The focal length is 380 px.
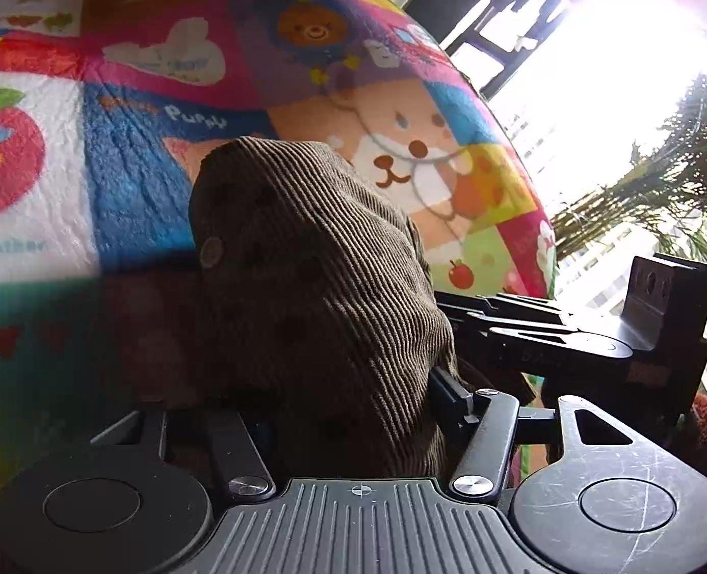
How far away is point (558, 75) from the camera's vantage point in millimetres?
2068

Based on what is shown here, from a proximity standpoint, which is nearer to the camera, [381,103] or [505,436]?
[505,436]

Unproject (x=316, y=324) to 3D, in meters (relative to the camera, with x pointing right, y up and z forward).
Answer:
(-0.011, -0.011, 0.111)

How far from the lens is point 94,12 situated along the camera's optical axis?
1.030 ft

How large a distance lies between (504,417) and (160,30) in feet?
1.61

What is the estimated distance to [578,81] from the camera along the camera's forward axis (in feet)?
6.41

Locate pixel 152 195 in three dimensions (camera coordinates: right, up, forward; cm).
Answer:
(-12.1, 5.4, 20.3)

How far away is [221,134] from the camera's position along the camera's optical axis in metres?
0.29

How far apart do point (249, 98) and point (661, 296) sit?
1.307ft

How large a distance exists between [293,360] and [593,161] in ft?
8.06

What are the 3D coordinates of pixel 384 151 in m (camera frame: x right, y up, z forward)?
(0.031, 0.139, 0.375)

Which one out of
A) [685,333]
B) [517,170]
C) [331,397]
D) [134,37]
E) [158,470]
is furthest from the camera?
[517,170]

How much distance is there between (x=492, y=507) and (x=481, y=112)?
19.71 inches

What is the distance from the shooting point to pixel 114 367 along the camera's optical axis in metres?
0.13

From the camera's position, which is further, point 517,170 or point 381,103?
point 517,170

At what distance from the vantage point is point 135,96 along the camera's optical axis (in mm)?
247

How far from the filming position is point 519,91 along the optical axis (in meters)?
2.33

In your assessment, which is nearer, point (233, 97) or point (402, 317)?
point (402, 317)

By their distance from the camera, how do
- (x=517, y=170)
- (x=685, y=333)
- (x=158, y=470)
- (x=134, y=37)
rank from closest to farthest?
(x=158, y=470), (x=685, y=333), (x=134, y=37), (x=517, y=170)

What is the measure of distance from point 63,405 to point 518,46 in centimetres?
303.8

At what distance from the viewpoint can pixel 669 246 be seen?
4.599 feet

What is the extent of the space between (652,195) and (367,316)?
6.496ft

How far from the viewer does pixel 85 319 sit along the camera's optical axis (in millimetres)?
135
